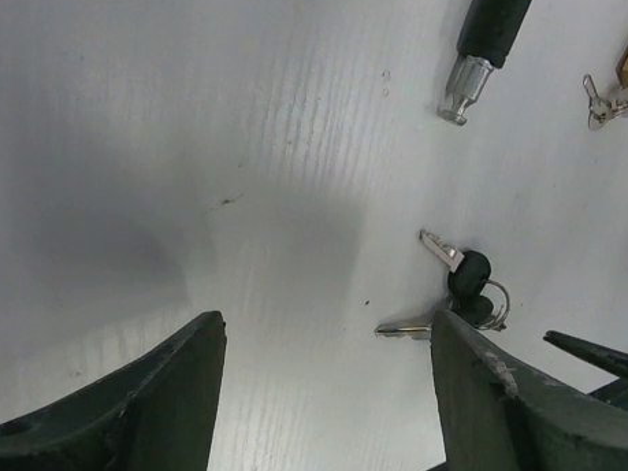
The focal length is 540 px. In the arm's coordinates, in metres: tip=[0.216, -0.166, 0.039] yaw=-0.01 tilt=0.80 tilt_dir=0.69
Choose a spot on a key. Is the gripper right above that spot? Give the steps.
Key: at (469, 267)
Where the gripper would land: (265, 282)
Error right in the image ≈ 0.099 m
Error up in the image ≈ -0.021 m (measured parallel to the ground, though from here the point appears above the landing spot)
Image right, in the arm's axes = (cos(yaw), sin(yaw)) = (cos(-0.01), sin(-0.01)) = (1.000, -0.010)
Image up, in the arm's axes = (-sin(yaw), cos(yaw)) = (0.010, 1.000)
Move = error right × image right + error up × image up = 0.099 × (1.000, -0.010) + (-0.021) × (0.010, 1.000) = (0.099, -0.022) m
Target = tip + move = (0.216, -0.166) + (0.099, -0.022) = (0.315, -0.188) m
Length of the move = √(0.099² + (-0.022)²) = 0.101 m
Lined up (within 0.02 m)? 0.101 ≥ 0.02, so no
